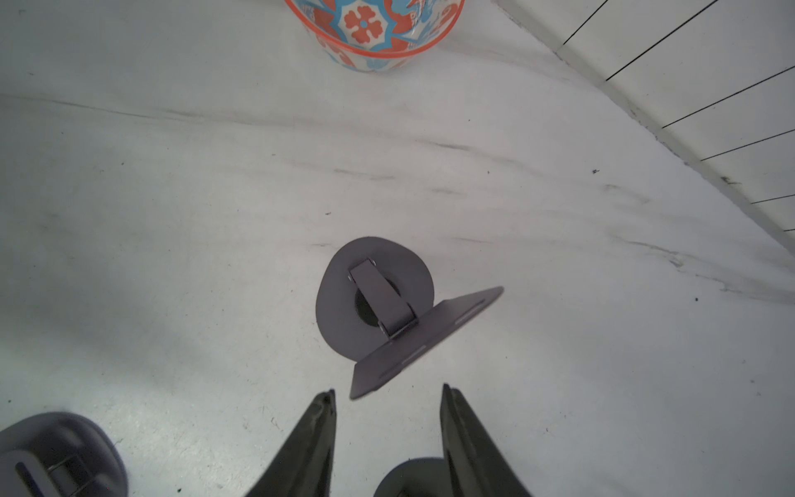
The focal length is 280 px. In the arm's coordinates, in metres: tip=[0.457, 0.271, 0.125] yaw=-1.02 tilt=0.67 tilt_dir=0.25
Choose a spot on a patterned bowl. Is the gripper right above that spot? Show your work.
Patterned bowl: pixel (371, 35)
Where the gripper would land: (353, 352)
Error right in the image ≈ 0.005 m
Error up in the image ≈ 0.216 m
Image right, in the arm's axes = (cos(yaw), sin(yaw)) = (cos(-1.02), sin(-1.02)) = (0.523, -0.852)
Image up, in the arm's axes = (-sin(yaw), cos(yaw)) = (0.852, 0.523)
Move = error right * image right + error up * image up = 0.005 * (0.523, -0.852) + 0.216 * (0.852, 0.523) = (0.187, 0.109) m
New position = tip + move = (0.457, 0.271) + (0.187, 0.109) = (0.644, 0.380) m
Distance to move = sqrt(0.187^2 + 0.109^2) = 0.216 m
Lined up (within 0.02 m)? 0.216 >= 0.02, so no
